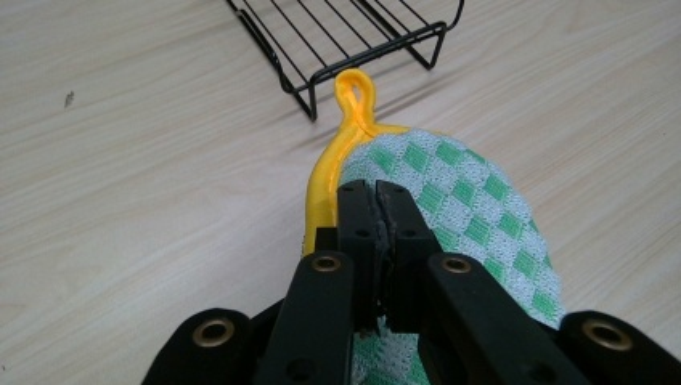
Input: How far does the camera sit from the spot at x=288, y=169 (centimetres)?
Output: 23.3 cm
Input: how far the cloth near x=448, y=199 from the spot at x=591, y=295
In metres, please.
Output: 0.134 m
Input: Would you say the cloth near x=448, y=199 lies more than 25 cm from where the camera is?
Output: no
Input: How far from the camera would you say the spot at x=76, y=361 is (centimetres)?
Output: 17.5 cm
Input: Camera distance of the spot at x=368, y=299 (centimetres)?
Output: 8.2 cm
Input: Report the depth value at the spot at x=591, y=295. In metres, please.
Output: 0.196 m
